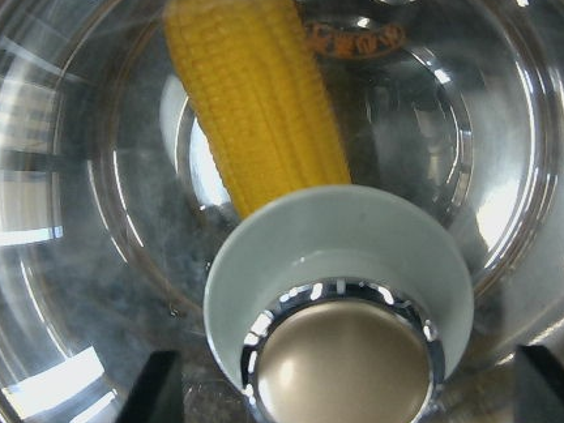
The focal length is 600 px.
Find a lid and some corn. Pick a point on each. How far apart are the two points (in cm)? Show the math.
Lid: at (532, 156), depth ≈ 25.9 cm
Corn: at (251, 103), depth ≈ 21.5 cm
Difference across the image ≈ 11.8 cm
Depth difference = 25.9 − 21.5 = 4.4 cm
Straight-line distance = √(difference across the image² + depth difference²) = √(11.8² + 4.4²) = 12.6 cm
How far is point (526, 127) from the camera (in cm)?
25.7
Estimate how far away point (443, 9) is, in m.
0.238
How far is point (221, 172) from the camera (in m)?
0.236
